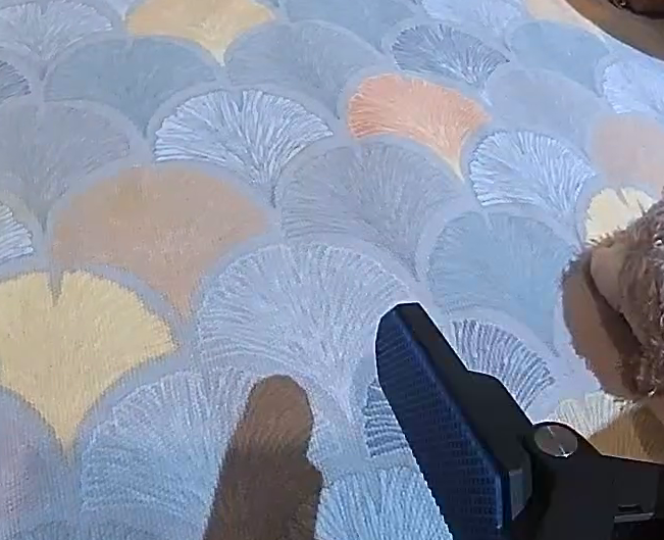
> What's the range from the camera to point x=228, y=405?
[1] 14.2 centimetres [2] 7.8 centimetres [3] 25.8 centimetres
[1] 14.2 centimetres
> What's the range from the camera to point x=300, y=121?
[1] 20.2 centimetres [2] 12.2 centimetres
[1] 20.2 centimetres
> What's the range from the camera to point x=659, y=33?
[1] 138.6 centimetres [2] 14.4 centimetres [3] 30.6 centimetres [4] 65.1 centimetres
[3] 30.6 centimetres
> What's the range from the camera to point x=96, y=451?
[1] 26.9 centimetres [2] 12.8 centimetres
[2] 12.8 centimetres
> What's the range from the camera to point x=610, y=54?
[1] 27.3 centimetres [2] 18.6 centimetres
[1] 27.3 centimetres
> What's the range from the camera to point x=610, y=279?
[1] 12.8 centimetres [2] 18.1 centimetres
[2] 18.1 centimetres
